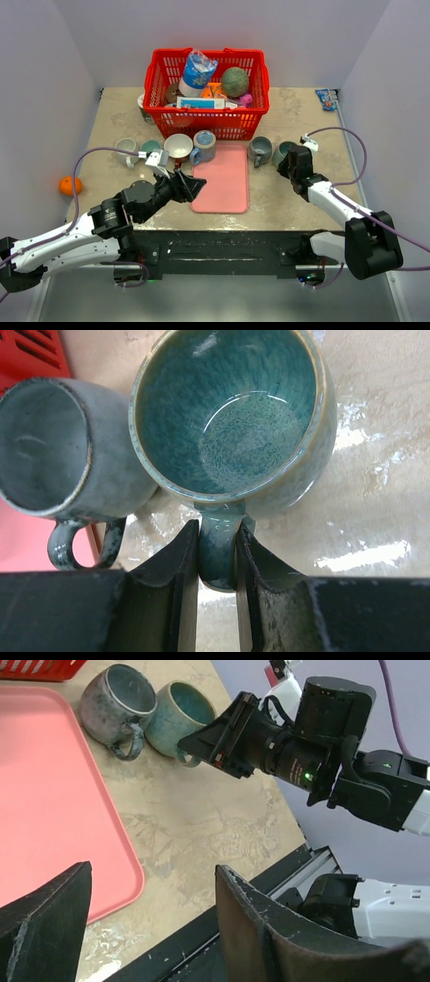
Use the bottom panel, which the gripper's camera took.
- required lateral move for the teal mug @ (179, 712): right
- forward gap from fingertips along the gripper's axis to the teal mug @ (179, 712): 35.3 cm
